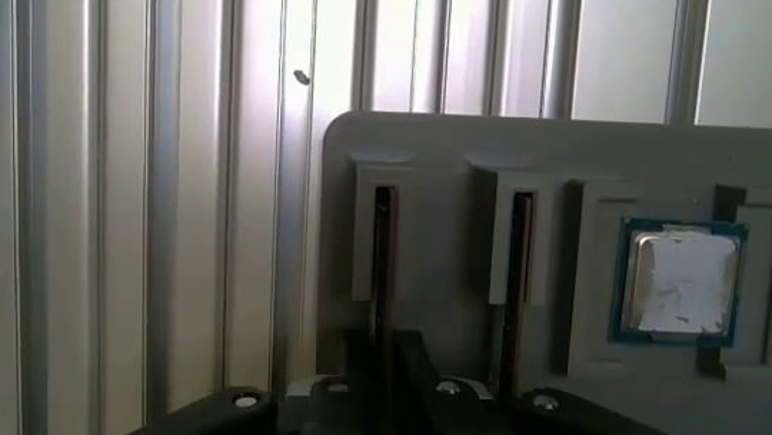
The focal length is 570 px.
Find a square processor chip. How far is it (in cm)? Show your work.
Pixel: (676, 268)
Edge pixels: (675, 342), (683, 222)
Size in the image = √((683 − 675)² + (342 − 222)²) = 120 px
Physical size ≈ 3.5 cm
Distance = focal length × physical size / size in the image = 570 × 3.5 / 120 = 16.6 cm
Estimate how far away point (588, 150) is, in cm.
16.4
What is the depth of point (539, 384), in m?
0.173
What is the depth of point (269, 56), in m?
0.169
